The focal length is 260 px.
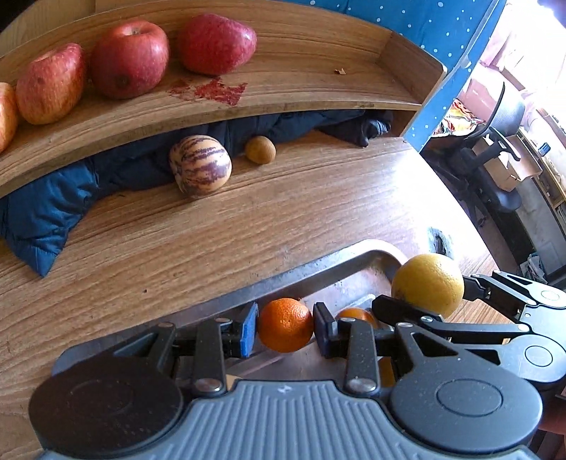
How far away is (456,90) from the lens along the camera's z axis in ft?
1.153

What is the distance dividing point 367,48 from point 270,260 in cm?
32.8

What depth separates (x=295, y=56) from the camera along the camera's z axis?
249 mm

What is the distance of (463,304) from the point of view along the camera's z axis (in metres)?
0.233

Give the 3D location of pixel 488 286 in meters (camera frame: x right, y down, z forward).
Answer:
(0.167, 0.035, 0.167)

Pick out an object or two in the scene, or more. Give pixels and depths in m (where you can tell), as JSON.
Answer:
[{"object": "dark blue jacket", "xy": [46, 209]}, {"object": "small brown fruit", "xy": [260, 149], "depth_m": 0.229}, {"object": "wooden tabletop", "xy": [212, 241], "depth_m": 0.196}, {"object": "metal tray", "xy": [283, 276], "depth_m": 0.183}, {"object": "small orange", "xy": [285, 330], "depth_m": 0.132}]

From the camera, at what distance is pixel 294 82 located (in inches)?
8.58

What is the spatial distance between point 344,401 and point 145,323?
14.9cm

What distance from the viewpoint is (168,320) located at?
0.147m

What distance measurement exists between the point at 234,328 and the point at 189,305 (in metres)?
0.082

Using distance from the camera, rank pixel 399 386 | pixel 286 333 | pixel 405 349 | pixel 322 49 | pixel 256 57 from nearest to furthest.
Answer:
pixel 399 386 → pixel 405 349 → pixel 286 333 → pixel 256 57 → pixel 322 49

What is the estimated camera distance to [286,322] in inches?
5.23

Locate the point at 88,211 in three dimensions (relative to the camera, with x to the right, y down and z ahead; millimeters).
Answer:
(-166, -28, 175)

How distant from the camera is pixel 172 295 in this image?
169 mm

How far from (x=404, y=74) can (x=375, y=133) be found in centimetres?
11.8

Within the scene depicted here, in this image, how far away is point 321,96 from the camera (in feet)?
0.716

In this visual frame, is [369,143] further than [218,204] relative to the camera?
Yes

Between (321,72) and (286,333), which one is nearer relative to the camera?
(286,333)
